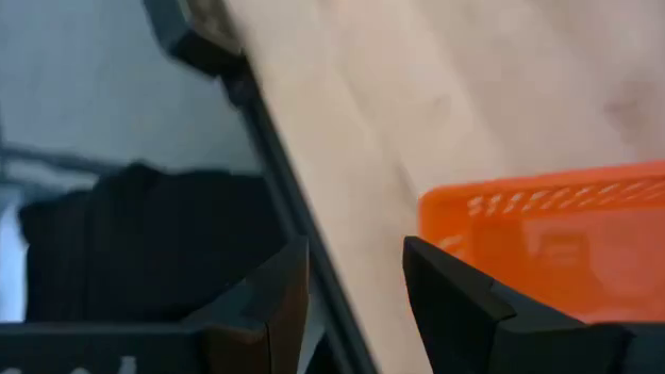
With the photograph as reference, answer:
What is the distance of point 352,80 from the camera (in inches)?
7.92

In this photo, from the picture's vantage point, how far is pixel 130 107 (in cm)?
124.0

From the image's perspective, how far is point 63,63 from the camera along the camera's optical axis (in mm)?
1407

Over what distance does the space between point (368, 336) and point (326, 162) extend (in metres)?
0.10

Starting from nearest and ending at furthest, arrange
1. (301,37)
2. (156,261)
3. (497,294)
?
(497,294) < (301,37) < (156,261)

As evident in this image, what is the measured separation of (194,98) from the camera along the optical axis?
44.68 inches

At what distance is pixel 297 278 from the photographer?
79 mm

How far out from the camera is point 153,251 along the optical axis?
255mm

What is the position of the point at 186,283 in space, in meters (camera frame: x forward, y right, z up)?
(0.240, -0.102, -0.068)

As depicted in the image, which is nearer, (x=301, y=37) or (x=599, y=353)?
(x=599, y=353)

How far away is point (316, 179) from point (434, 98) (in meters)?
0.08

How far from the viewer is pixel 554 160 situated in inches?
6.30

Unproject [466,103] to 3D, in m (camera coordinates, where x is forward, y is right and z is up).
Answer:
(0.177, 0.068, 0.042)

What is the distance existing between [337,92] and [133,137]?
124.8 centimetres

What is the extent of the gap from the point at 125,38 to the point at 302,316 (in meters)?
1.53

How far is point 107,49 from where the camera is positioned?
51.60 inches

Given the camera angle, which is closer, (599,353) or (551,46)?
(599,353)

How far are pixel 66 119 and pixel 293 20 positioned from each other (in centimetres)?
156.0

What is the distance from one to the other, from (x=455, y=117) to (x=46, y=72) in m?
1.85

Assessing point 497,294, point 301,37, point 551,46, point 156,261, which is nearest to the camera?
point 497,294

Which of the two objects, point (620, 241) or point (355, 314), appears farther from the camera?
point (355, 314)

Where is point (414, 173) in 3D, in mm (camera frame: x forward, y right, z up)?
(184, 43, 7)

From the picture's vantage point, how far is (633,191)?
12.1cm
